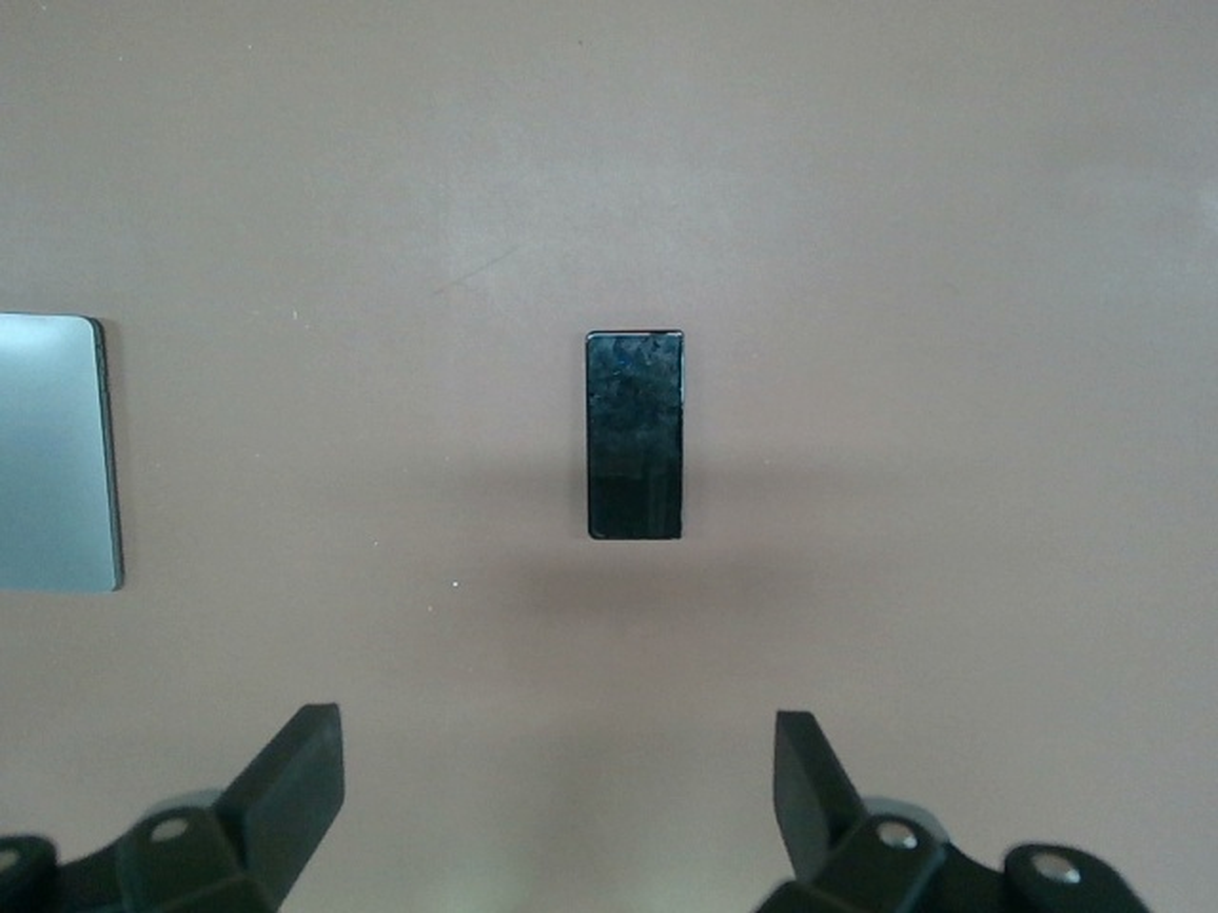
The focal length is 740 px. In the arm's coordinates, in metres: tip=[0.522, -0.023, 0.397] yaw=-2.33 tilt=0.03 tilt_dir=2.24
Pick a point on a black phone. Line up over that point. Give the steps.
Black phone: at (634, 434)
Spot straight below the gripper: (596, 461)
Gap right in the image ≈ 0.029 m
Gap up in the image ≈ 0.019 m
Image right, in the arm's axes = (cos(yaw), sin(yaw)) = (cos(-2.33), sin(-2.33)) = (-0.688, -0.725)
Image up, in the arm's axes = (-sin(yaw), cos(yaw)) = (0.725, -0.688)
Move = gap right × image right + gap up × image up = 0.029 × (-0.688, -0.725) + 0.019 × (0.725, -0.688) = (-0.006, -0.034) m
Target = tip + move = (0.522, -0.023) + (-0.006, -0.034) = (0.516, -0.057) m
Distance to move = √((-0.006)² + (-0.034)²) = 0.035 m
Lined up before the move (within 0.02 m)? 0.035 ≥ 0.02, so no
